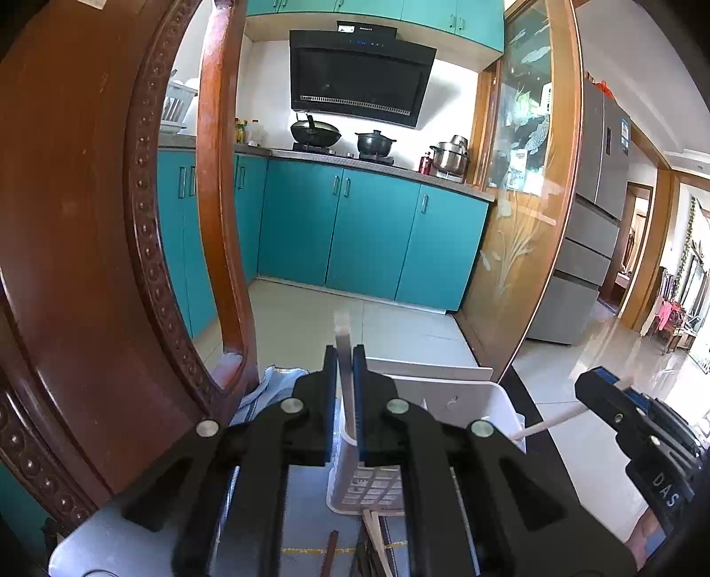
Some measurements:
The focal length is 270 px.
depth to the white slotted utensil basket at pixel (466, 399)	0.22m.
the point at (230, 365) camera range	0.28m.
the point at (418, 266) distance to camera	1.52m.
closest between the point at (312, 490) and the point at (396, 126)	The point at (312, 490).
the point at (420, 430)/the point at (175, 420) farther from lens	The point at (175, 420).
